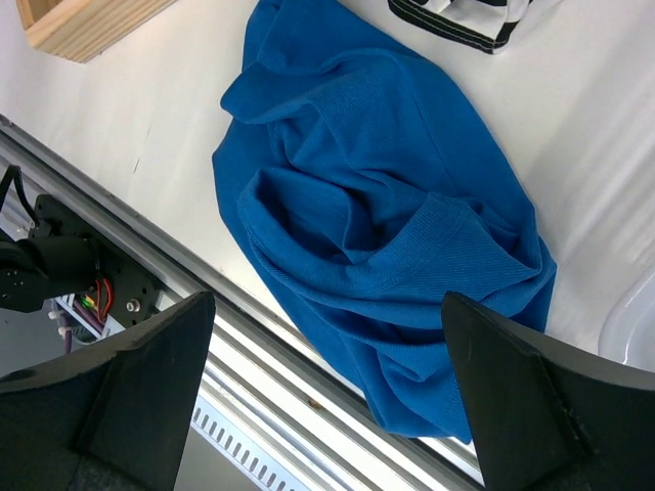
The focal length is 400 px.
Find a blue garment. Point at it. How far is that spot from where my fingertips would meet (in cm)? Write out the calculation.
Where the fingertips would meet: at (326, 302), depth ≈ 14.9 cm
Blue garment: at (372, 198), depth ≈ 28.2 cm
Forward = object depth − fingertip depth = 28.2 − 14.9 = 13.3 cm
Right of the fingertips ≈ 3.0 cm
Down from the fingertips ≈ -5.5 cm
Total distance = √(forward² + right² + down²) = √(13.3² + 3.0² + (-5.5)²) = 14.7 cm
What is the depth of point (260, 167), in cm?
32.1
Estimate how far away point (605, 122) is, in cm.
23.9
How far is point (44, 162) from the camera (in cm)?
47.3
